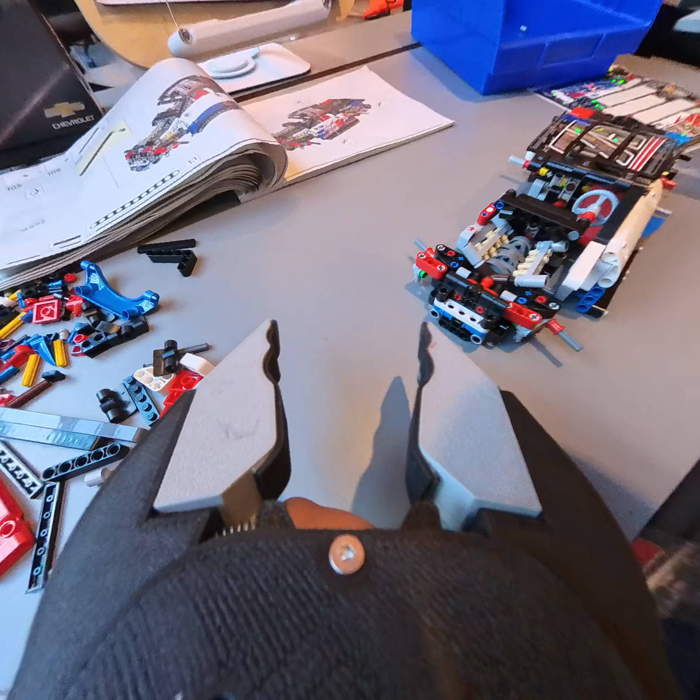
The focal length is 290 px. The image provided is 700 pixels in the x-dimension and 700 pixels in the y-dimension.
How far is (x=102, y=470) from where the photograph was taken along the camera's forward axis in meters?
0.158

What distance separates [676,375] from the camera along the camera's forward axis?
0.182 metres

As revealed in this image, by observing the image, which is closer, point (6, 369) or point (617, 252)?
point (617, 252)

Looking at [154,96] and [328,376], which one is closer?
[328,376]

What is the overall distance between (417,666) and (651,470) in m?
0.191

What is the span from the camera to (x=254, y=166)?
10.77 inches

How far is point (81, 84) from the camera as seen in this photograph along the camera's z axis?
0.345 meters

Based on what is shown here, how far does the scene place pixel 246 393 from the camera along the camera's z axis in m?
0.088

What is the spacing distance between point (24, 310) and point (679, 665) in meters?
0.435

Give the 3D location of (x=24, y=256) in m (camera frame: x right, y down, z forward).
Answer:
(-0.256, -0.074, 0.231)

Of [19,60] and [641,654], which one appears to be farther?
[19,60]

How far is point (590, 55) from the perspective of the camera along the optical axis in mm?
367

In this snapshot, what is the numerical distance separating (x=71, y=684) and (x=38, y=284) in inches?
11.91

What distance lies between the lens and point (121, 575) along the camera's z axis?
51mm

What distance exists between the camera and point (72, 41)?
1436 millimetres

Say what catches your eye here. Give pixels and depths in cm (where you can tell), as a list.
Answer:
- half-built lego car [549, 257]
- blue bin [530, 41]: 34.1 cm
- black L-shaped beam [172, 254]: 24.1 cm
- open instruction booklet [227, 132]: 25.7 cm

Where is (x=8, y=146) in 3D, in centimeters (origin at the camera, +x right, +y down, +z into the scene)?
(-40.9, -24.4, 35.2)

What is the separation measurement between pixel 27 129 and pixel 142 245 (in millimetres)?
285
